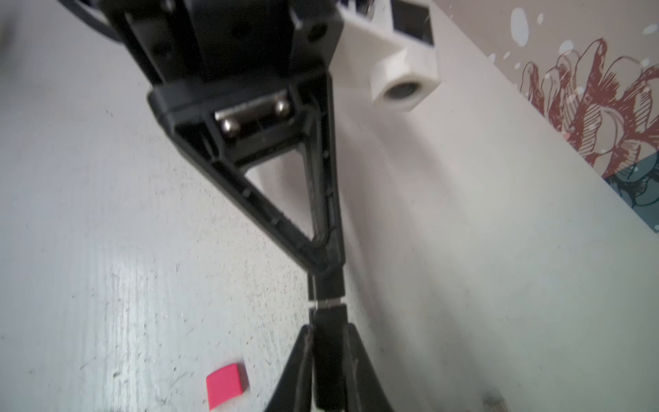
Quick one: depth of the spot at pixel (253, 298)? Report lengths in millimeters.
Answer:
I'd estimate 172 millimeters.
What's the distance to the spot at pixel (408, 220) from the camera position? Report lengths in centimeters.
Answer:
Maybe 23.2 centimeters.
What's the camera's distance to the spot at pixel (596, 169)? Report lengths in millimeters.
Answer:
It's about 362 millimeters away.
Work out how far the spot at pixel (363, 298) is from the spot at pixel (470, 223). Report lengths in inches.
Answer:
Approximately 5.7 inches.
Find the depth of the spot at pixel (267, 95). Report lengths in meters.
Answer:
The camera is 0.082 meters from the spot at pixel (267, 95).
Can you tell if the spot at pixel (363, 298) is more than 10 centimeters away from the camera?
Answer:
yes
